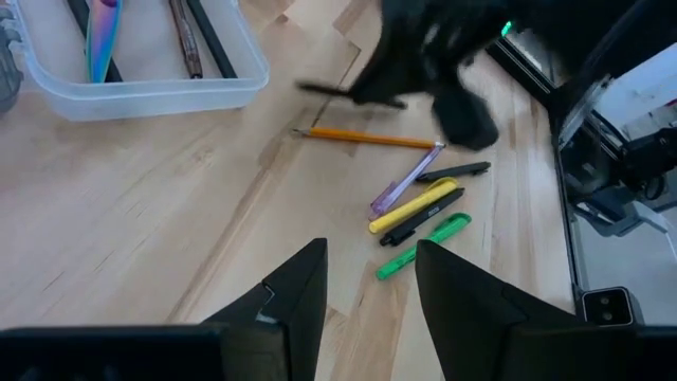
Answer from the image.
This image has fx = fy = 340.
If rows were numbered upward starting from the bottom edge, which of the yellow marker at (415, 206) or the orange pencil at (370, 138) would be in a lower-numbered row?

the yellow marker

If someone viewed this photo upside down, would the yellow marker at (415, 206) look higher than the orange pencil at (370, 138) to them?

yes

